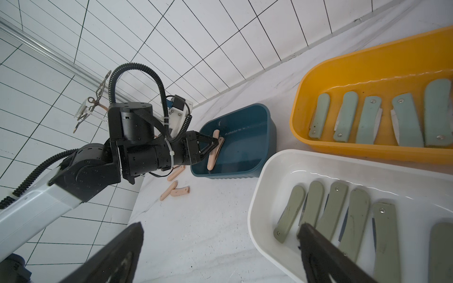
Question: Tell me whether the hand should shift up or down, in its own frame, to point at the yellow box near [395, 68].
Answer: Up.

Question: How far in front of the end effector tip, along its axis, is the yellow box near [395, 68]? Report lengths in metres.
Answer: 0.218 metres.

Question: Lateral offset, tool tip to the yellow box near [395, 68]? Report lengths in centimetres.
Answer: 28.2 centimetres right.

